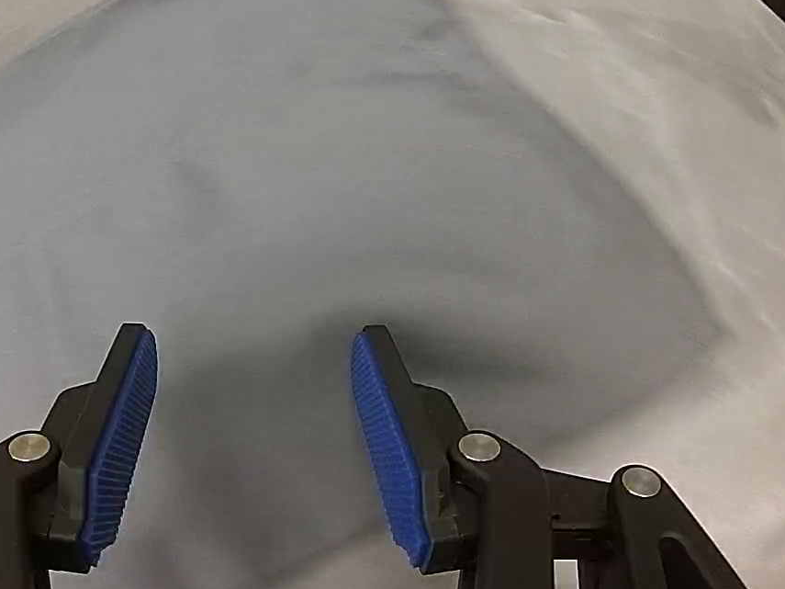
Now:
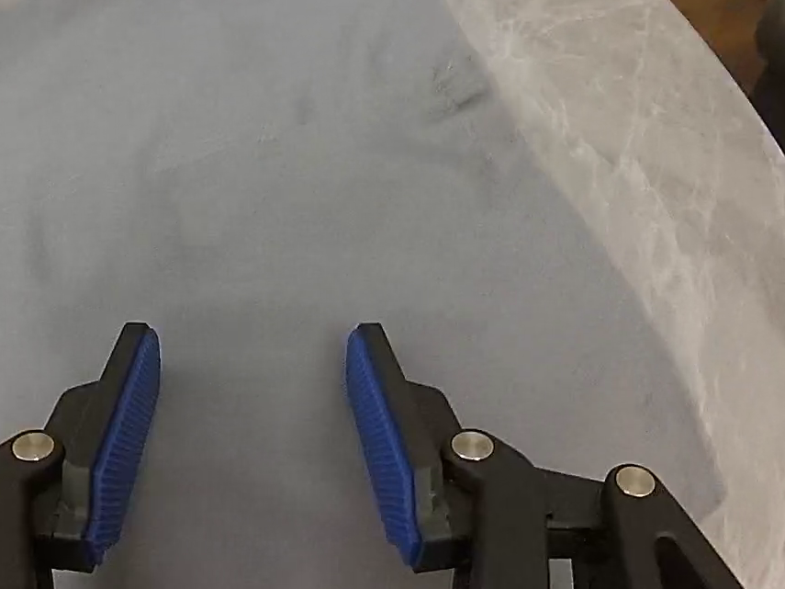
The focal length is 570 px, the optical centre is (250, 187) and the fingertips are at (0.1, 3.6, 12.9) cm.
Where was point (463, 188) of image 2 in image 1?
[439, 109]
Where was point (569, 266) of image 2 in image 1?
[545, 144]
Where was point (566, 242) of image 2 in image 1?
[539, 123]
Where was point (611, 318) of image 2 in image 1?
[595, 186]
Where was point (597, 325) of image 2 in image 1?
[578, 191]
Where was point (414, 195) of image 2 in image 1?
[398, 121]
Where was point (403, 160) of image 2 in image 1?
[384, 93]
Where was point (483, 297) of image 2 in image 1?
[472, 194]
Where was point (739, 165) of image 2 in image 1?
out of view
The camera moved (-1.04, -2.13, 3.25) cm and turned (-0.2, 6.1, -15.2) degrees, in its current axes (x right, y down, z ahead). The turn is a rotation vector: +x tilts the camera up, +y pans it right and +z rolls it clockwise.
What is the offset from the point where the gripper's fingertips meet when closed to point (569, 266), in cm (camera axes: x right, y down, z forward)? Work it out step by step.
Match in image 1: (545, 144)
Lens distortion: significant, but it mostly cancels in the depth
Corrected for the turn = (545, 144) rotated by (0.2, -6.1, 15.2) degrees = (474, 211)
Disparity in x = 474 − 569 = -95 px
Pixels from centre = 474 − 250 = 224 px
Depth = (focal length × move right − pixels from centre × move ahead) ÷ disparity = (570 × (-1.04) − 224 × 3.25) ÷ (-95) = (-592.8 − 728) ÷ (-95) = -1320.8 ÷ (-95) = 13.9 cm
Right of the camera ≈ 8.8 cm
Down from the camera ≈ 2.2 cm
Offset = (right, down, depth) − fingertips = (8.8, 2.2, 13.9) − (0.1, 3.6, 12.9) = (8.7, -1.4, 1.0) cm
Is that point where the fingertips would close? no
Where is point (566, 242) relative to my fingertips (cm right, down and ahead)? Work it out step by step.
Match in image 1: (539, 123)
Lens distortion: significant, but it mostly cancels in the depth
Corrected for the turn = (539, 123) rotated by (0.2, -6.1, 15.2) degrees = (473, 191)
Disparity in x = 473 − 566 = -93 px
Pixels from centre = 473 − 250 = 223 px
Depth = (focal length × move right − pixels from centre × move ahead) ÷ disparity = (570 × (-1.04) − 223 × 3.25) ÷ (-93) = (-592.8 − 724.75) ÷ (-93) = -1317.55 ÷ (-93) = 14.2 cm
Right of the camera ≈ 8.9 cm
Down from the camera ≈ 1.5 cm
Offset = (right, down, depth) − fingertips = (8.9, 1.5, 14.2) − (0.1, 3.6, 12.9) = (8.8, -2.1, 1.3) cm
Is that point where the fingertips would close? no
